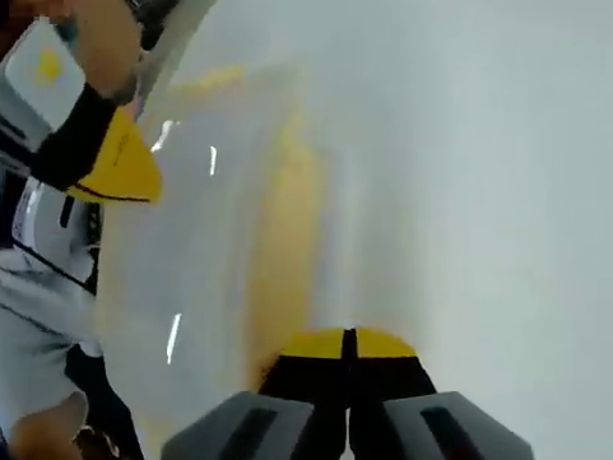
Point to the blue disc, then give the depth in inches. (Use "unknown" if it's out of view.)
unknown
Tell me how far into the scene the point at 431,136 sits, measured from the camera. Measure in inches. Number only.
5.6
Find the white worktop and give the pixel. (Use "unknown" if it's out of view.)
509,157
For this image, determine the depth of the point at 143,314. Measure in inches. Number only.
9.4
